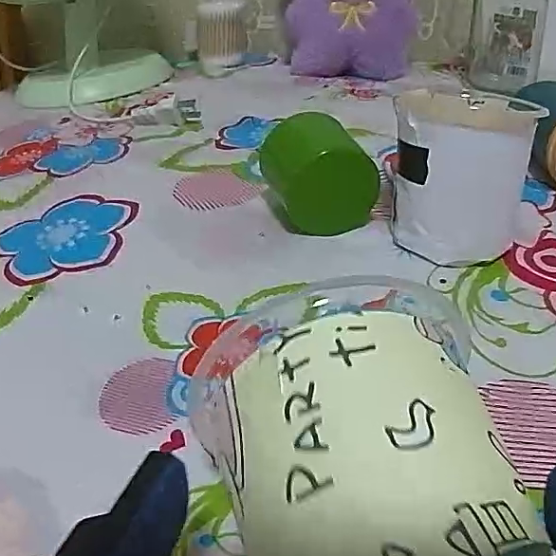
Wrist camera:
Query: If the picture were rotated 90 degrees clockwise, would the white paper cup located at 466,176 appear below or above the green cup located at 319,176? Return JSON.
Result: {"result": "below"}
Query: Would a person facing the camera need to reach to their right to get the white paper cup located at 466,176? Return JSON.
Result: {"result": "no"}
